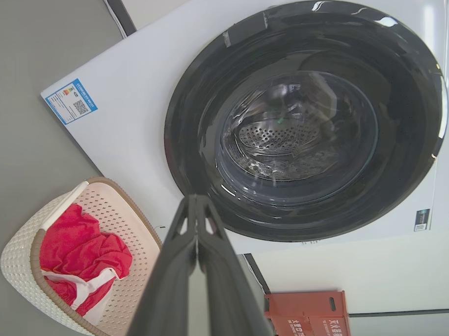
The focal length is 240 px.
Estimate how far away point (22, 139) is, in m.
0.512
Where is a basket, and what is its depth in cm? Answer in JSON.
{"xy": [98, 194], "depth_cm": 52.9}
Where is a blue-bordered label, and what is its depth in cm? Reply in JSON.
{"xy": [70, 102], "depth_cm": 55.0}
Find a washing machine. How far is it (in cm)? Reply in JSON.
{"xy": [316, 111], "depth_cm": 46.0}
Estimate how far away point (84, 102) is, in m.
0.541
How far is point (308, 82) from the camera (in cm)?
41.2
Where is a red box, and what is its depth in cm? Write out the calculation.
Location: (308, 315)
Edge pixels: (271, 320), (348, 317)
Apparent size = sqrt((348 - 271)**2 + (320 - 317)**2) = 77 px
True size ~ 50.4 cm
Distance from the camera = focal length * true size / apparent size = 240 * 50.4 / 77 = 157.1 cm
